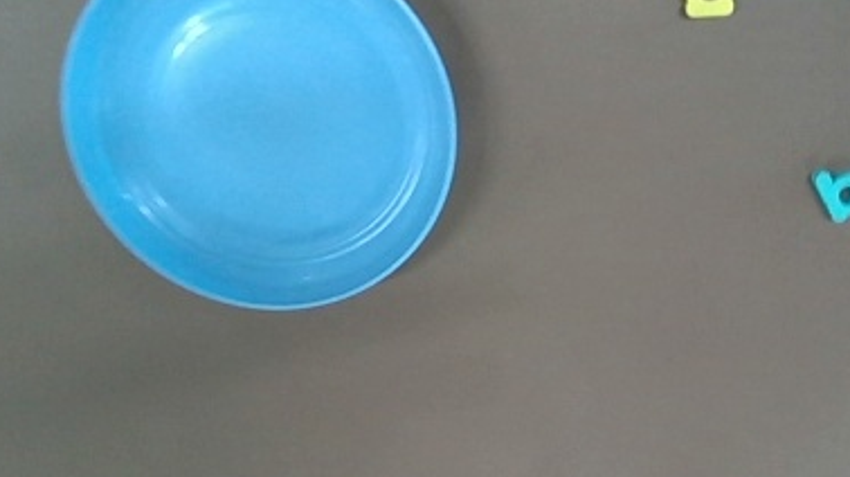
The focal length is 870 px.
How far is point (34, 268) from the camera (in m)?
0.49
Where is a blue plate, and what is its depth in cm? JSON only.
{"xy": [261, 127], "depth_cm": 45.9}
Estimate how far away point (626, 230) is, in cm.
49.0
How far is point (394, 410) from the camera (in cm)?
53.0
